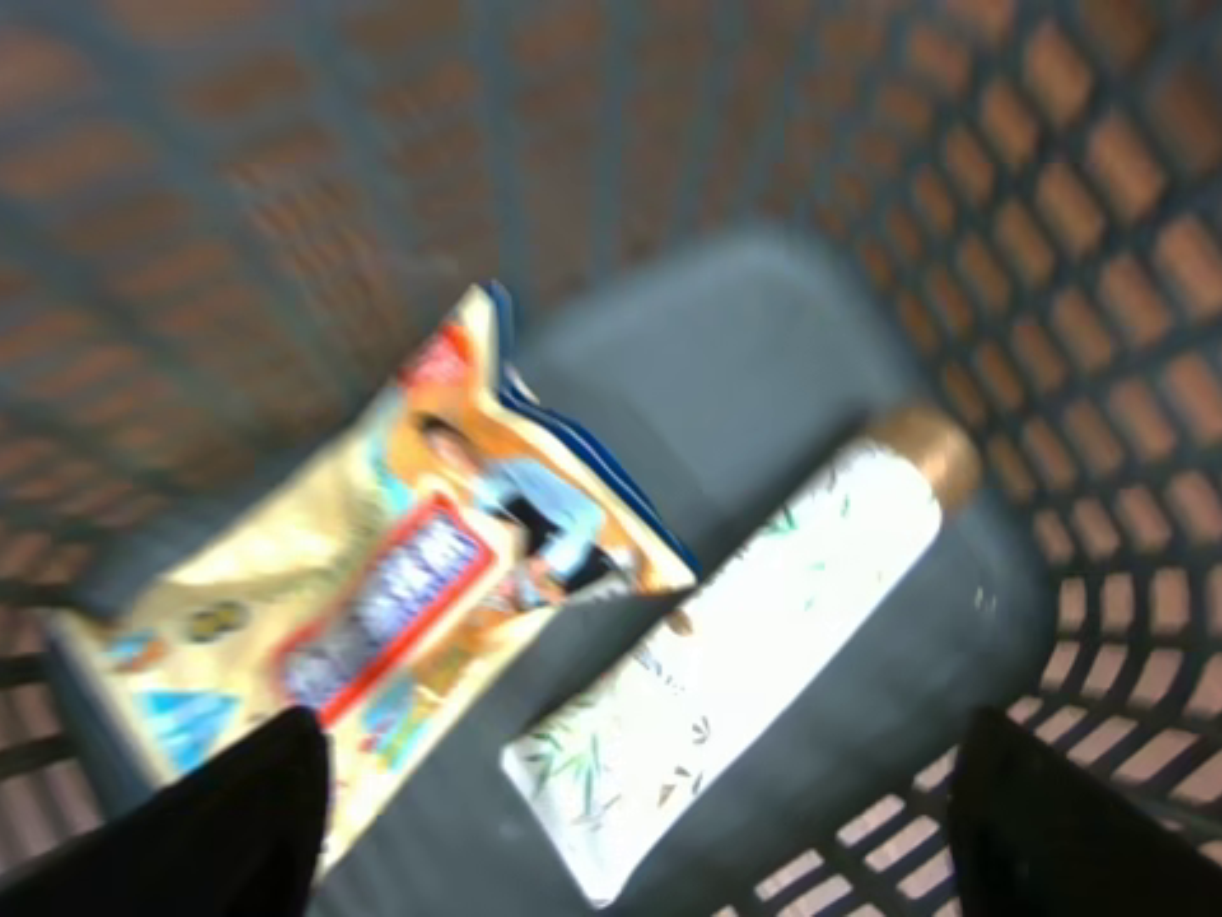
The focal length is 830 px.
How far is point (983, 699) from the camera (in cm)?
32.7
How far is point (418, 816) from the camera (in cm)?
30.2
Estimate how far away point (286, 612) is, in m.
0.29
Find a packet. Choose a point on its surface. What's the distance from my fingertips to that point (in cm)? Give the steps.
Where the fingertips would meet: pixel (615, 753), depth ≈ 9.5 cm
Packet: pixel (459, 520), depth ≈ 28.2 cm
Ahead = object depth − fingertip depth = 28.2 − 9.5 = 18.7 cm
Right of the fingertips ≈ -5.5 cm
Down from the fingertips ≈ -1.3 cm
Distance = √(ahead² + right² + down²) = √(18.7² + (-5.5)² + (-1.3)²) = 19.5 cm
